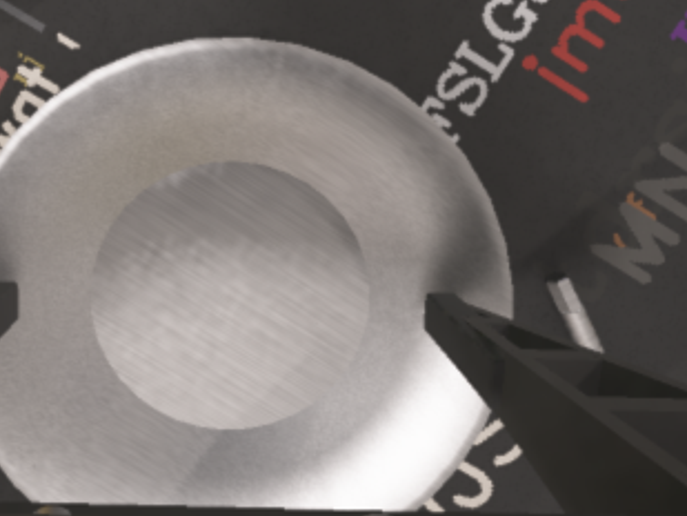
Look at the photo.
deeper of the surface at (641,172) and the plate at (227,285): surface at (641,172)
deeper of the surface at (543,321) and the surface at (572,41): surface at (543,321)
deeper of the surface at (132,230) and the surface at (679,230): surface at (679,230)
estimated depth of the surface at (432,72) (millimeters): 146
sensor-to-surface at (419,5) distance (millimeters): 139
